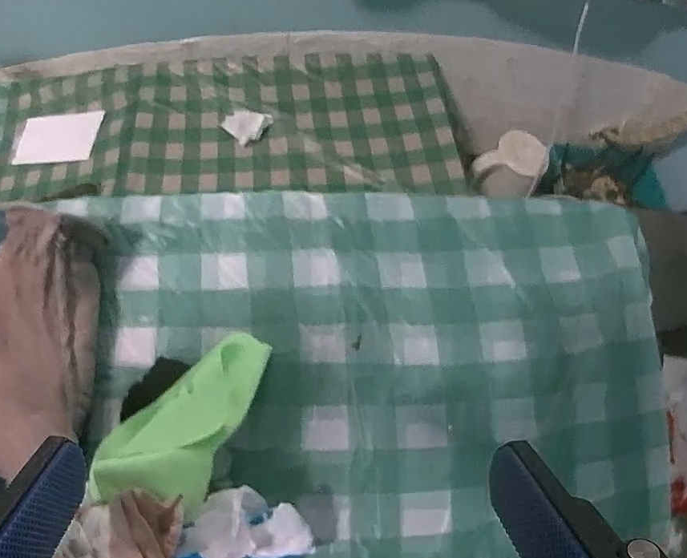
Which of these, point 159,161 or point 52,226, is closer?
point 52,226

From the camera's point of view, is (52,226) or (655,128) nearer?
(52,226)

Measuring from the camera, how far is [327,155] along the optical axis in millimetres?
830

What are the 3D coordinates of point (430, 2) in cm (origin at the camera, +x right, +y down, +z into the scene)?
(17.4, -51.6, 81.4)

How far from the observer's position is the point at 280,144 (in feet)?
2.74

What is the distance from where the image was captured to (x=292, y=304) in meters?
0.36

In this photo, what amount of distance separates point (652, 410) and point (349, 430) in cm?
25.1

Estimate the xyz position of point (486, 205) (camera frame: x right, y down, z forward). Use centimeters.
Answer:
(12.1, -6.2, 40.2)

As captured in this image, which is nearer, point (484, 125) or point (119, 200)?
point (119, 200)

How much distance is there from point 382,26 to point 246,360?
2.598 ft

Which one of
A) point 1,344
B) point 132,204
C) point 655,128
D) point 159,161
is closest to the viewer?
point 1,344

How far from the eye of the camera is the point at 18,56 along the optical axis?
0.81 metres

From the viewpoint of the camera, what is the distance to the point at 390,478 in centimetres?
31.2

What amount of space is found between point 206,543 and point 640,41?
116.3 cm

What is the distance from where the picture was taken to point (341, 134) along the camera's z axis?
85.3 cm

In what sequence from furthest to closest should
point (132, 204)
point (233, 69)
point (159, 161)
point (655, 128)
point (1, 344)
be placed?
point (655, 128) > point (233, 69) > point (159, 161) > point (132, 204) > point (1, 344)

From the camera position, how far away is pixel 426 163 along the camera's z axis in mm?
826

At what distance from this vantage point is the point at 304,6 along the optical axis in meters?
0.82

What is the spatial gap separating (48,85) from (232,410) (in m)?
0.93

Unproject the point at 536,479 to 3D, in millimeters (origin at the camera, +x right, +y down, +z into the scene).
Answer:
(41, 41, 92)

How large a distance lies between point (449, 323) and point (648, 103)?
3.532 ft

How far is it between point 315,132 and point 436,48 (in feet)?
1.06

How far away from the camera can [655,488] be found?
12.28 inches
